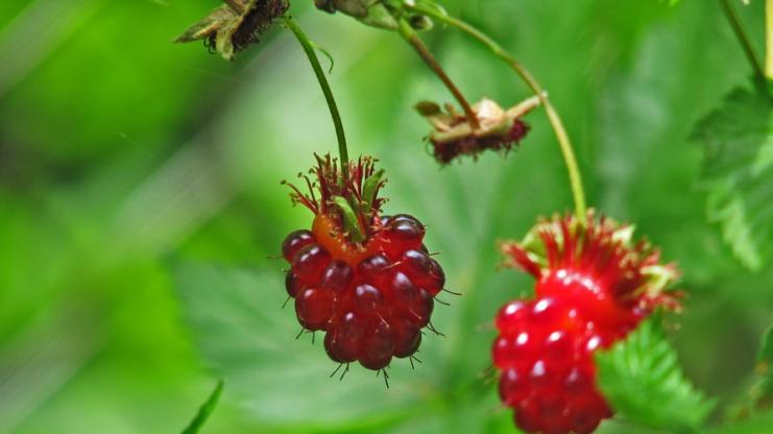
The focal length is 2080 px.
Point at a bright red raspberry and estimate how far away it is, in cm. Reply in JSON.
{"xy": [574, 321], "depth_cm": 20.9}
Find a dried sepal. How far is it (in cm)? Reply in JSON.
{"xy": [475, 128], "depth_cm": 19.6}
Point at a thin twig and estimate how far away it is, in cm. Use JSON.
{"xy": [536, 91], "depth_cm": 19.9}
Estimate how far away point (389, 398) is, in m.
0.279
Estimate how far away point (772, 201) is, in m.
0.201
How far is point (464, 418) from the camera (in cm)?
26.9
